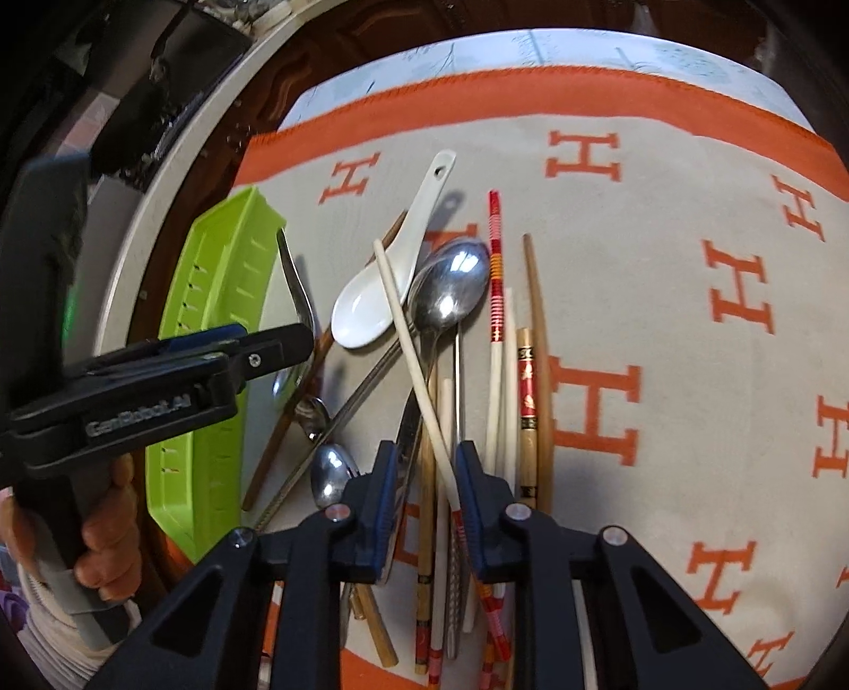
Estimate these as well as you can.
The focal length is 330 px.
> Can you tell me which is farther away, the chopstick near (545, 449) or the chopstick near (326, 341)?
the chopstick near (326, 341)
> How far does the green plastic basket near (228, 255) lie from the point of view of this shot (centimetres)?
19.3 cm
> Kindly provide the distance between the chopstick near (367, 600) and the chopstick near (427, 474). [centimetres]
9.0 cm
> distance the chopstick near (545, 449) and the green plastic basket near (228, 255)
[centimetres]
23.5 cm
